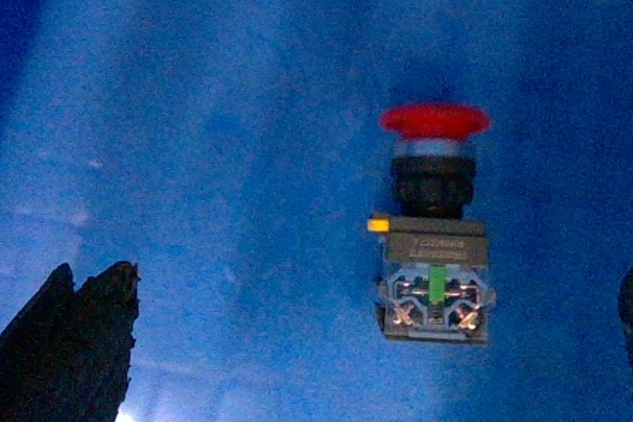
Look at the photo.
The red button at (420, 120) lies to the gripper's right.
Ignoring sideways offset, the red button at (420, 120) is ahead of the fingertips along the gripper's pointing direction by 12.2 cm.
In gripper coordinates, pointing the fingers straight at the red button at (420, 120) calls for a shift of 2.6 cm to the right and 2.8 cm down.
